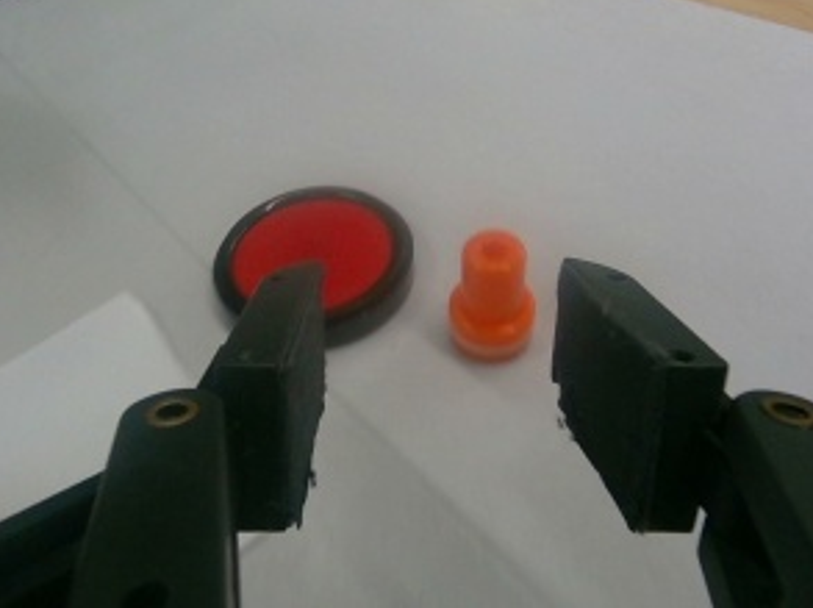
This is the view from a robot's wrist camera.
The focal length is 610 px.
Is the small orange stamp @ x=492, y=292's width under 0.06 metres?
Yes.
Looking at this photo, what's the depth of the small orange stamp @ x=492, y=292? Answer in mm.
Roughly 174 millimetres.
